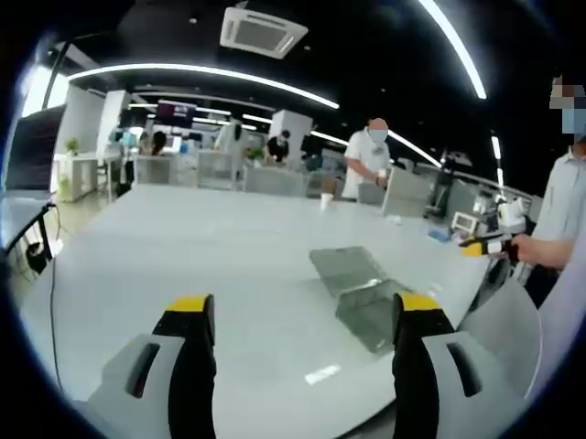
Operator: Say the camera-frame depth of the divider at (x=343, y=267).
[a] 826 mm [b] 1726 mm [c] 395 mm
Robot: [c] 395 mm
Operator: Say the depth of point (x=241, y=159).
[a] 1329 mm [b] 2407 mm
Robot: [b] 2407 mm
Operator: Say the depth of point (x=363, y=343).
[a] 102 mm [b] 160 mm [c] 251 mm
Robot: [c] 251 mm
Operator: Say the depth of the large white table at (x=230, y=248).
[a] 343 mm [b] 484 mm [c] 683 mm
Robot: [b] 484 mm
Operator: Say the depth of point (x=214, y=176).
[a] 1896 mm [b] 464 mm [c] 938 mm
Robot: [a] 1896 mm
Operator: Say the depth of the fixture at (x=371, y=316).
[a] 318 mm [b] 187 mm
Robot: [a] 318 mm
